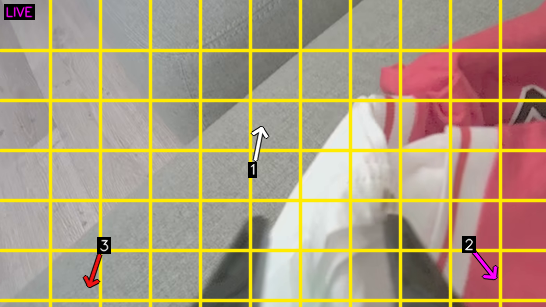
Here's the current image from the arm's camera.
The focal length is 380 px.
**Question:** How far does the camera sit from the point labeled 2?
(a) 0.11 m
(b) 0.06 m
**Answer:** (a)

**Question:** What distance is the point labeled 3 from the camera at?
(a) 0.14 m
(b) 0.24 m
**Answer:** (b)

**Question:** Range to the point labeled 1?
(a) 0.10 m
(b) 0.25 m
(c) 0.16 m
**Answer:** (b)

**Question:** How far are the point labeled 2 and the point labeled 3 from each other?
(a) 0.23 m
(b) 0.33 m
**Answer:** (a)

